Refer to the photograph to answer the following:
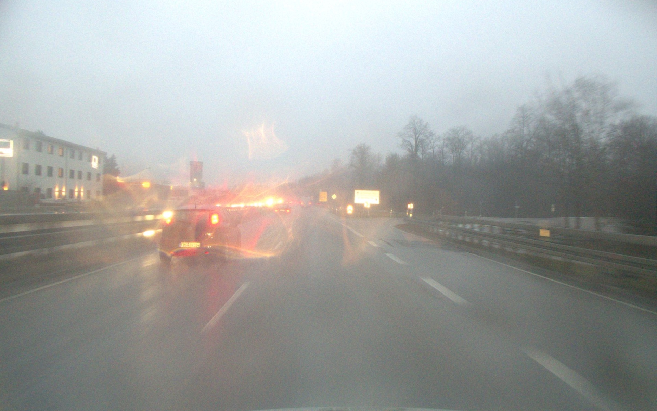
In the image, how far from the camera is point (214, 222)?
12636mm

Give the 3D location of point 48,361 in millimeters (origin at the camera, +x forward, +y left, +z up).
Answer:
(5291, 2737, -1455)

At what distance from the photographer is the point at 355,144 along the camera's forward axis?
66.9 meters

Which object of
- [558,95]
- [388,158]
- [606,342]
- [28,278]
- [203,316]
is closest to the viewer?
[606,342]

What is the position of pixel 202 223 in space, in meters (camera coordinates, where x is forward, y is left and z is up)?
(12.68, 3.01, -0.46)

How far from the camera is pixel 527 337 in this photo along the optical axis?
656cm

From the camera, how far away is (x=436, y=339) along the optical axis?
6.37 metres

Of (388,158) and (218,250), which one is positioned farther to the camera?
(388,158)

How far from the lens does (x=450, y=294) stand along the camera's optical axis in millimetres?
9671

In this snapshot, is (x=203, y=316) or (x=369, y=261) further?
(x=369, y=261)

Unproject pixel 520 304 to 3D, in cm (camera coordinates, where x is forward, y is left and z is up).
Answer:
(896, -304, -158)

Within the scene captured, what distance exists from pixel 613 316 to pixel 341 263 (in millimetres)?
58895

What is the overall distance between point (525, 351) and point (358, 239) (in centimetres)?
6111

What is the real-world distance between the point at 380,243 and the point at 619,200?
43599 mm

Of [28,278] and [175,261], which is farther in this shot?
[175,261]

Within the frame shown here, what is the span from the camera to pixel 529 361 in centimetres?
560

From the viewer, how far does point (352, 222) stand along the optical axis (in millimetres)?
60448

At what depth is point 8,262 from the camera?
41.6 feet

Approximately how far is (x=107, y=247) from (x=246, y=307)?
33.5ft

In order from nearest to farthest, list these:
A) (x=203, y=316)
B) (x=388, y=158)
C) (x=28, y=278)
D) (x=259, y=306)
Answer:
(x=203, y=316) → (x=259, y=306) → (x=28, y=278) → (x=388, y=158)

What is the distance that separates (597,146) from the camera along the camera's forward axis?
37228mm

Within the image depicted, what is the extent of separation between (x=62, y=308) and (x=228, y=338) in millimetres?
3597

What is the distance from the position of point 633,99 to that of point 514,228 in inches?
1047
